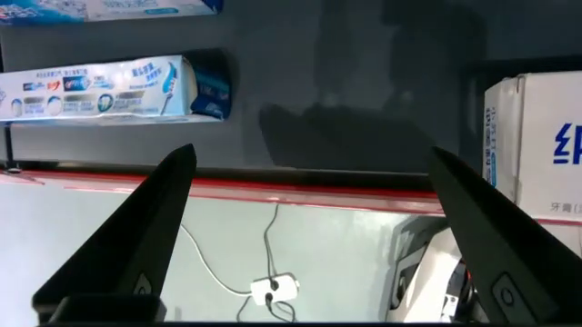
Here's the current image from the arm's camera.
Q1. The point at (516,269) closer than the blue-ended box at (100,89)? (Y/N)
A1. Y

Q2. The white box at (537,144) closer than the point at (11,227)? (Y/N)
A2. Y

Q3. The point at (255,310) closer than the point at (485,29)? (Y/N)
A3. N

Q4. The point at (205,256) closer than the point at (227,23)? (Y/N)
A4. N

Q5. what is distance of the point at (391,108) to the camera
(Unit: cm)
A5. ~15.6 centimetres

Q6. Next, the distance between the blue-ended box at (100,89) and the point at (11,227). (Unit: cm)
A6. ~162.7 centimetres

